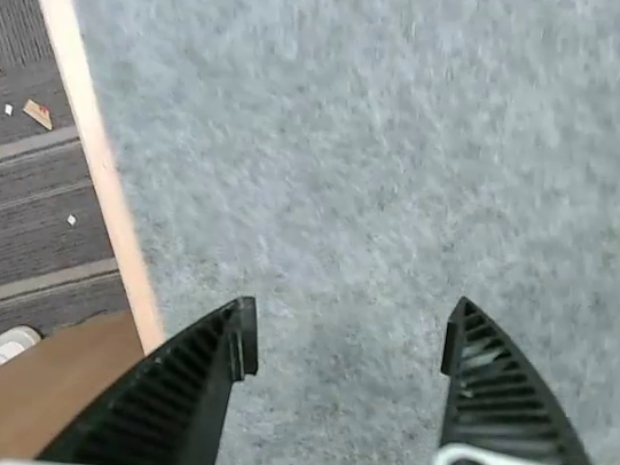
How far away from the viewer does the spot at pixel column 596, row 210 sit, in centimeters? Answer in a sentence. The spot at pixel column 596, row 210 sits 17.1 cm from the camera.
Let me know the depth of the spot at pixel column 327, row 369. Report lengths in centimeters. Answer in a sentence. The depth of the spot at pixel column 327, row 369 is 18.1 cm.
Let me check the distance from the spot at pixel column 588, row 284 to the spot at pixel column 596, row 210. Report lengths in centimeters. Answer in a sentence. The distance separating the spot at pixel column 588, row 284 and the spot at pixel column 596, row 210 is roughly 2.4 cm.
Tell me the distance from the viewpoint to the spot at pixel column 88, row 211. Report lengths in centimeters. Answer in a sentence. The camera is separated from the spot at pixel column 88, row 211 by 88.5 cm.
Looking at this photo, what's the depth of the spot at pixel column 581, row 219, in centimeters? Answer in a sentence. From where the picture was taken, the spot at pixel column 581, row 219 is about 17.1 cm away.
Compute the norm of the vector from the spot at pixel column 581, row 219 to the spot at pixel column 327, row 369. Report lengths in centimeters. Answer in a sentence. Taking depth into account, the spot at pixel column 581, row 219 and the spot at pixel column 327, row 369 are 9.6 cm apart.
